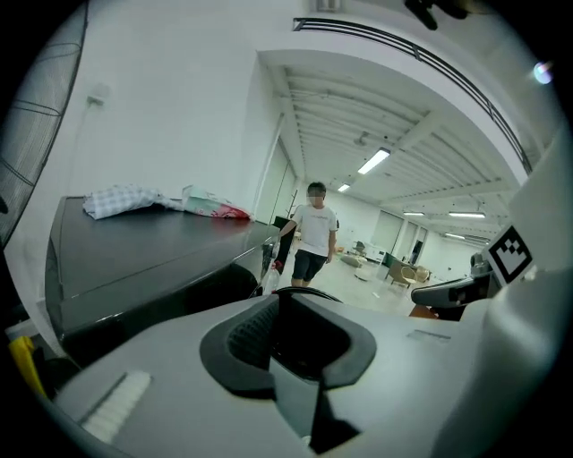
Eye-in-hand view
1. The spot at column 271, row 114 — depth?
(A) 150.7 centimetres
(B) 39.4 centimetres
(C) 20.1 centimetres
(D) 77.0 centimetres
(A)
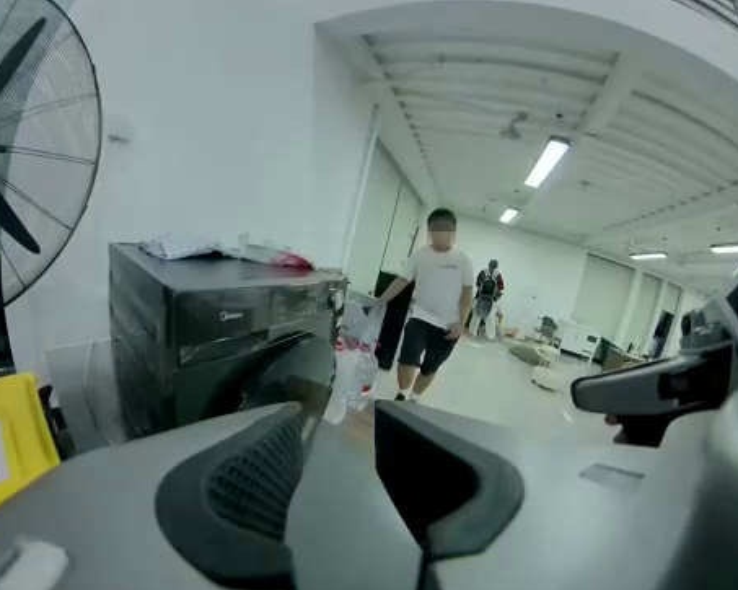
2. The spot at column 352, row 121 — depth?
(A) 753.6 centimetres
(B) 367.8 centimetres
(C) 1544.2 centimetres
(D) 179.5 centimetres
(D)
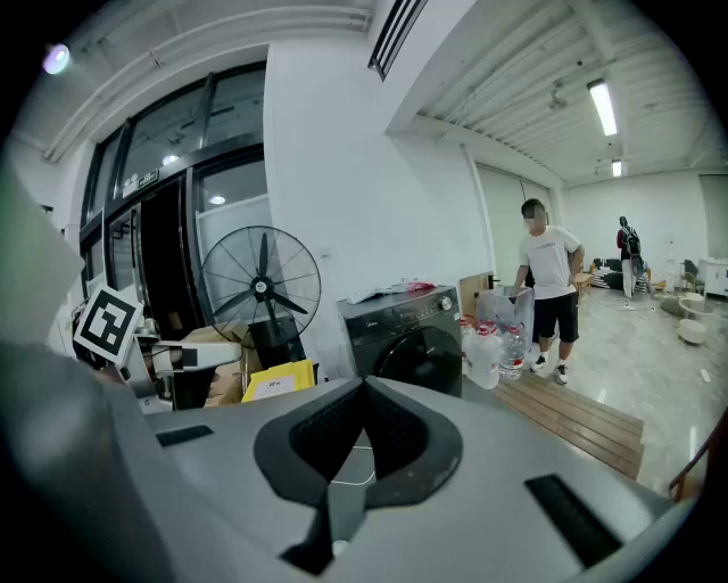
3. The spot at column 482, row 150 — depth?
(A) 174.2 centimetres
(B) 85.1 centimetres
(A)
